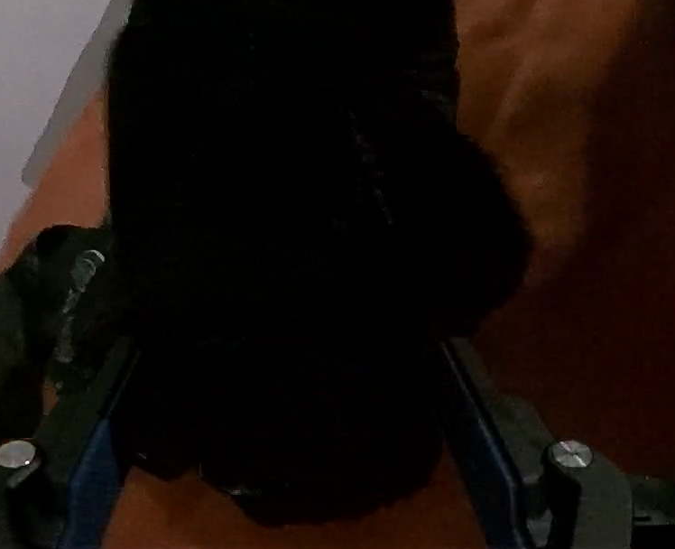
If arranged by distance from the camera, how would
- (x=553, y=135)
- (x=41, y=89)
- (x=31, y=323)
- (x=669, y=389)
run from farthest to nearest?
(x=41, y=89) → (x=31, y=323) → (x=553, y=135) → (x=669, y=389)

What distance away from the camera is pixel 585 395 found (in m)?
0.205

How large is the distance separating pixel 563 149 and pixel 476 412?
200 millimetres

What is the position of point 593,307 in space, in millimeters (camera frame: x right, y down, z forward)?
(106, 16, 217)

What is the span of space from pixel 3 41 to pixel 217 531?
1189 millimetres

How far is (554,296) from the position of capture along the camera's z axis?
232mm

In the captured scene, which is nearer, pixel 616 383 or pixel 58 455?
pixel 58 455

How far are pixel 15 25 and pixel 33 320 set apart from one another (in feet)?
2.716

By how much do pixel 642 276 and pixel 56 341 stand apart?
58.3 cm

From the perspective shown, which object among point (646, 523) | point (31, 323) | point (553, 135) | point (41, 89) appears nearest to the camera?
point (646, 523)

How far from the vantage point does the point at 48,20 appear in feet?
3.493

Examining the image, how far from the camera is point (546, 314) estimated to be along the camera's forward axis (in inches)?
9.12

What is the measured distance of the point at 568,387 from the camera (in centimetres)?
21.2

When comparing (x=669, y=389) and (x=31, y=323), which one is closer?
(x=669, y=389)

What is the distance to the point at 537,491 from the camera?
0.079m

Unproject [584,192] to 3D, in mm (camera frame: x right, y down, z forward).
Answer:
(114, -34, 240)

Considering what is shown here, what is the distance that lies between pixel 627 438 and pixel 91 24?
51.85 inches

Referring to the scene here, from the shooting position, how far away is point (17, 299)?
62.7 centimetres

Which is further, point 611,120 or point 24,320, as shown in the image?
point 24,320

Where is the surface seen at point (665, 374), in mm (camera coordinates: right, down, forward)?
(123, 41, 184)

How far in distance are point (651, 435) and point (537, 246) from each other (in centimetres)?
10.3

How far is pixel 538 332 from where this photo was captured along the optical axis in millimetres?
232

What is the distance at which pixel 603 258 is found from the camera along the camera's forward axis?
8.70 inches
